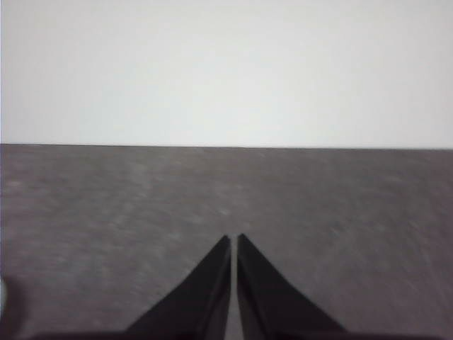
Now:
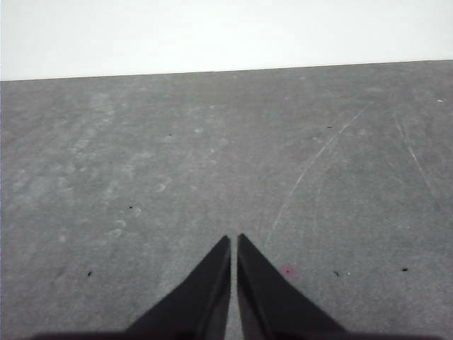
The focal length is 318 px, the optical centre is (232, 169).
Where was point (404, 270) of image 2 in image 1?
out of view
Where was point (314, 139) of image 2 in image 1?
[332, 230]
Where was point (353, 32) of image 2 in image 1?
[374, 121]
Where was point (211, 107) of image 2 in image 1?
[237, 186]
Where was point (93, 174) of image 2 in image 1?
[126, 250]
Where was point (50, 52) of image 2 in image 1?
[100, 122]
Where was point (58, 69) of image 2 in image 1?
[104, 137]
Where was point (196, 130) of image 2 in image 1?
[222, 210]
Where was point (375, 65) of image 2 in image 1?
[396, 151]
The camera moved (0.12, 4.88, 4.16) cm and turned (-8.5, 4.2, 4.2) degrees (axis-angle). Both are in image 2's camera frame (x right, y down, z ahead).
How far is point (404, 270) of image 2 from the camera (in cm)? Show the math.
Same point in image 1: out of view, so can't triangulate
Estimated depth ~ 24.8 cm
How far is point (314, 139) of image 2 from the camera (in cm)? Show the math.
Same point in image 1: (332, 230)
Lens distortion: small
With the camera's turn undone = (332, 230) rotated by (8.5, -4.2, -4.2) degrees = (308, 175)
Parallax in y = 175 - 139 = 36 px
Pixels from centre = 175 - 169 = 6 px
Depth = (focal length * move down - pixels from centre * move ahead) / parallax = (318 * 4.88 - 6 * 4.16) / 36 = (1551.84 - 24.96) / 36 = 1526.88 / 36 = 42.4 cm
